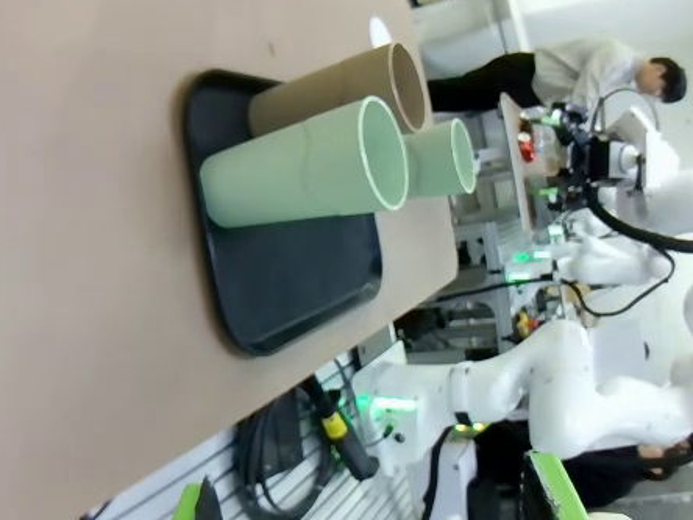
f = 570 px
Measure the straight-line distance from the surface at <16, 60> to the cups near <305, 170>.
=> ~21.9 cm
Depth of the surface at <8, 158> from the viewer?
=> ~30.5 cm
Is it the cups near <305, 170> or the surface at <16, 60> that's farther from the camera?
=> The cups near <305, 170>
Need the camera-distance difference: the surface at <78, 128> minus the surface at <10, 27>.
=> ~5.2 cm
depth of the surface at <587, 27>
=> ~394.8 cm
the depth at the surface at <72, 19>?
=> ~35.6 cm
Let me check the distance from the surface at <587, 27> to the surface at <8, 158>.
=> ~456.5 cm
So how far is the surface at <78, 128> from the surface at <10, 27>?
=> ~8.8 cm
